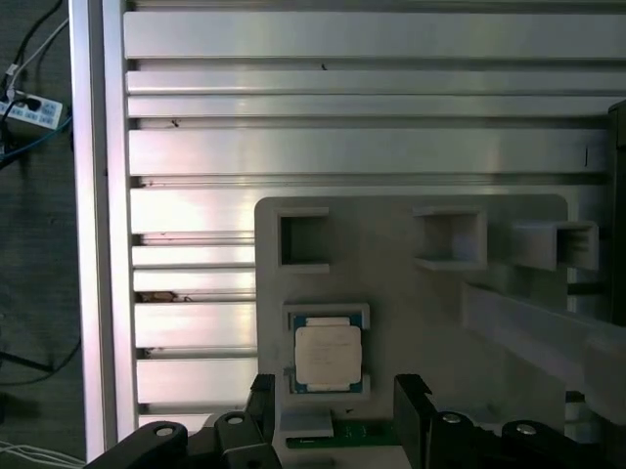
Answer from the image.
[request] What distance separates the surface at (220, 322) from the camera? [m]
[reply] 0.269 m.
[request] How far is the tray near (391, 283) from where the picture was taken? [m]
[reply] 0.265 m.
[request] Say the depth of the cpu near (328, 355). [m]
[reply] 0.251 m.
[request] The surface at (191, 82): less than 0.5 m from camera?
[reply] Yes.
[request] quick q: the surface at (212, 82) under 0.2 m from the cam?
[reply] No.
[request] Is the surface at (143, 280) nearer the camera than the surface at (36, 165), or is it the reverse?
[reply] The surface at (143, 280).
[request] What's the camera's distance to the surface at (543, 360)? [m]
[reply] 0.181 m.
